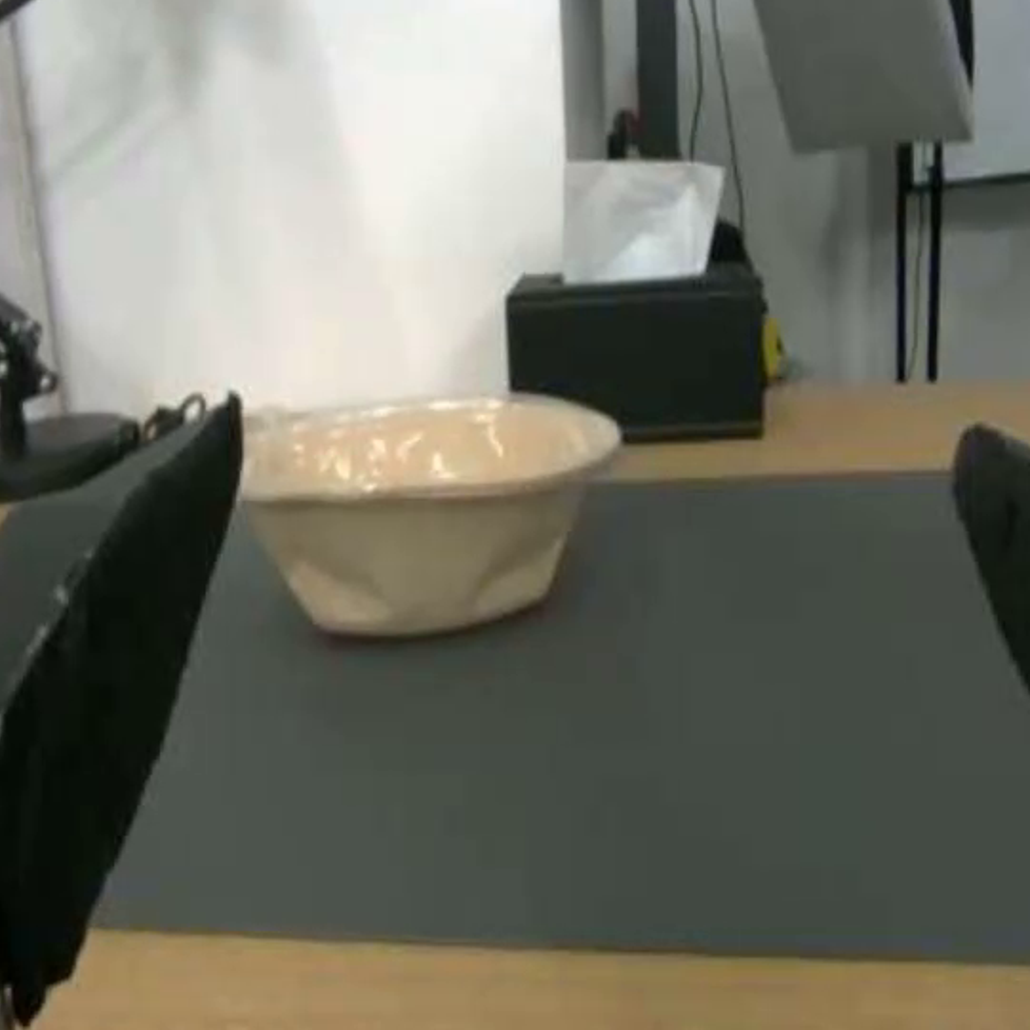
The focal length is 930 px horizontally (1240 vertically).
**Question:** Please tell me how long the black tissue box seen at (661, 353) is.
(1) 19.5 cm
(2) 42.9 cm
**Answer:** (1)

